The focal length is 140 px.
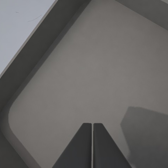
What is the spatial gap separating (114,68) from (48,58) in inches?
2.81

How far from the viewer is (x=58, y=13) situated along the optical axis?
130 mm

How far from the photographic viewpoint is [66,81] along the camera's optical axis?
14.0 centimetres

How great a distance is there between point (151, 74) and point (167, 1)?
0.179 feet

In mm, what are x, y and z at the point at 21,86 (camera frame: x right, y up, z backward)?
(-69, -3, -155)

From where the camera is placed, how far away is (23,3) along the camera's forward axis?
0.17 meters

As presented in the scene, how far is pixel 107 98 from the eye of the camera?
0.12 meters

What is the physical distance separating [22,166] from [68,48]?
127mm

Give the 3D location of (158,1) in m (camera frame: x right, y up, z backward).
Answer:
(0.054, 0.059, -0.096)

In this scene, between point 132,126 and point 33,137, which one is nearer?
point 132,126

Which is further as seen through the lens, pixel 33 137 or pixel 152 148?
pixel 33 137

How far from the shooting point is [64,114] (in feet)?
0.45

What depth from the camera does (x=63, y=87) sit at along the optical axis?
14.0 cm

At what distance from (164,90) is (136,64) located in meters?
0.03

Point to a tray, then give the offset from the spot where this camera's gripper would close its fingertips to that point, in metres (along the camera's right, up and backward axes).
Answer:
(100, 81), offset (0.011, 0.032, -0.046)

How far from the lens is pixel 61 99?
0.14m

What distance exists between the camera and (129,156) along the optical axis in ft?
0.37
